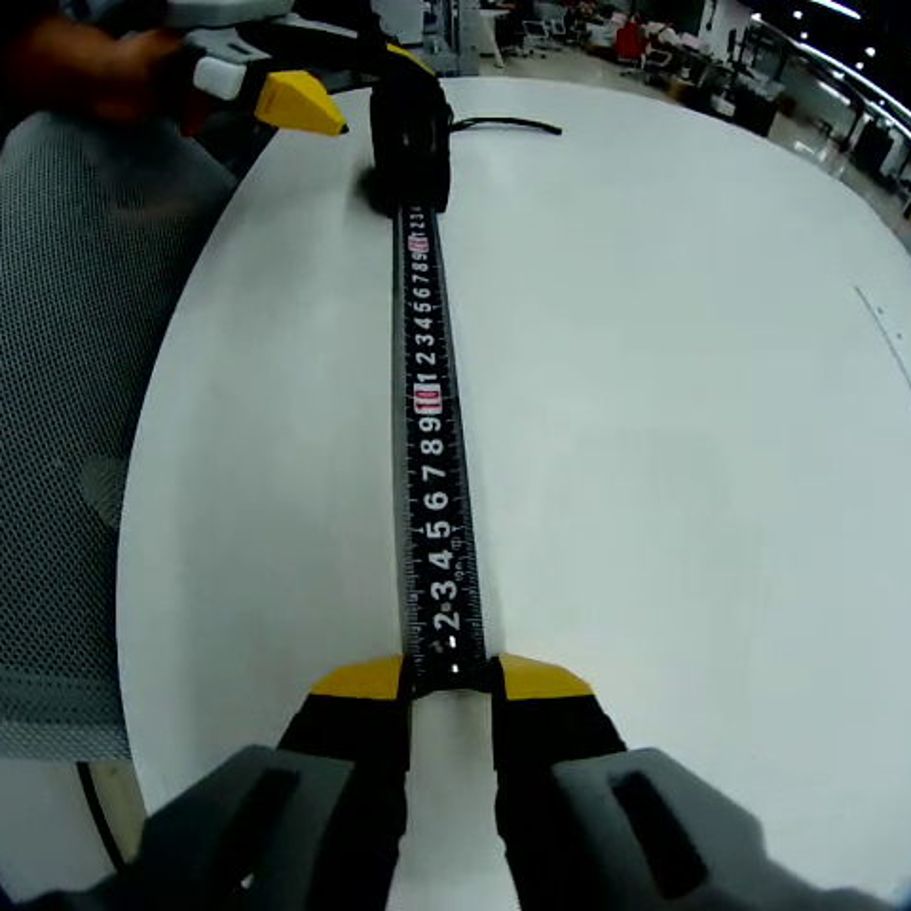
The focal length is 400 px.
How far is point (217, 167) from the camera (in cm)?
23.5
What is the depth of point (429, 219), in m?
0.20
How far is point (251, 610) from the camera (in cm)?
13.5
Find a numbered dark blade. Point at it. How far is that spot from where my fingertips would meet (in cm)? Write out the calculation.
Where the fingertips would meet: pixel (467, 650), depth ≈ 12.5 cm
Numbered dark blade: pixel (445, 640), depth ≈ 11.3 cm
Ahead = object depth − fingertip depth = 11.3 − 12.5 = -1.2 cm
Right of the fingertips ≈ -0.7 cm
Down from the fingertips ≈ -1.0 cm
Straight-line distance = √(ahead² + right² + down²) = √((-1.2)² + (-0.7)² + (-1.0)²) = 1.7 cm
